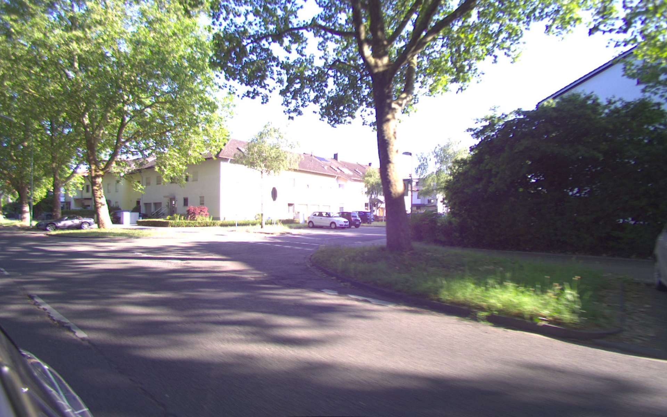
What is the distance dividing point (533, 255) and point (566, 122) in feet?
14.0

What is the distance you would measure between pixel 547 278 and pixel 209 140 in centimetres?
2330

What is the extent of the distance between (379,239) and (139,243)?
13.0 meters

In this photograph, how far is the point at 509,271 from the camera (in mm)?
7669

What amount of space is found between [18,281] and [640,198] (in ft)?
54.0

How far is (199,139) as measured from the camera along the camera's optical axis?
77.3 ft

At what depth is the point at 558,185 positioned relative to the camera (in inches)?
477

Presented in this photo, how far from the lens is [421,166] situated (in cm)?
5822

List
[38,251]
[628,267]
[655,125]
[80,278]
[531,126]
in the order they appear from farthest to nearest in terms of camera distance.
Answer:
[38,251], [531,126], [655,125], [628,267], [80,278]

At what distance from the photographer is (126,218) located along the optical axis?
3766 centimetres

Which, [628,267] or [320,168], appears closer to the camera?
[628,267]

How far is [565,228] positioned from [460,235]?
12.9 ft

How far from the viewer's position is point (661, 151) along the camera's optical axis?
9582mm

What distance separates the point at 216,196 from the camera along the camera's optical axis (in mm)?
35540

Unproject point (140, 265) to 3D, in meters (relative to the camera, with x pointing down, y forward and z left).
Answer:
(1.59, 9.78, 5.30)

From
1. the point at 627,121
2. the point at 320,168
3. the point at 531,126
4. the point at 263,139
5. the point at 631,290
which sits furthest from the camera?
the point at 320,168

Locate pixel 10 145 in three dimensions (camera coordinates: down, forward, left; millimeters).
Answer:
(-6273, 35869, 32863)

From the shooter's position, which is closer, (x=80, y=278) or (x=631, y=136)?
(x=80, y=278)

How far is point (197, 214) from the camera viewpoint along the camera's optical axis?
3255cm

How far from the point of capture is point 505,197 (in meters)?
13.0

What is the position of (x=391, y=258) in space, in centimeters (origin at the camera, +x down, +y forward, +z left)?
(121, 855, -156)

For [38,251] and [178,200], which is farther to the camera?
[178,200]

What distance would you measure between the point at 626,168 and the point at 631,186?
0.93 m
